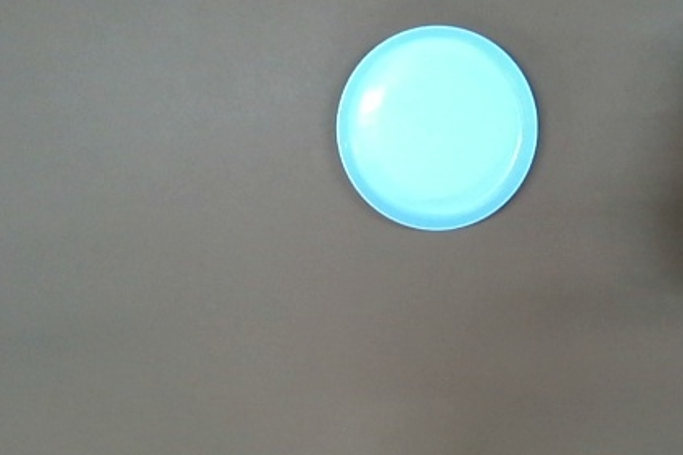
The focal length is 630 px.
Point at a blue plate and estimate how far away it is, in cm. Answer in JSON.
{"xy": [438, 112], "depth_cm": 58.7}
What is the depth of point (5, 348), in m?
0.658
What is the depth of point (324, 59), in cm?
58.8
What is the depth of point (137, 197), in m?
0.620
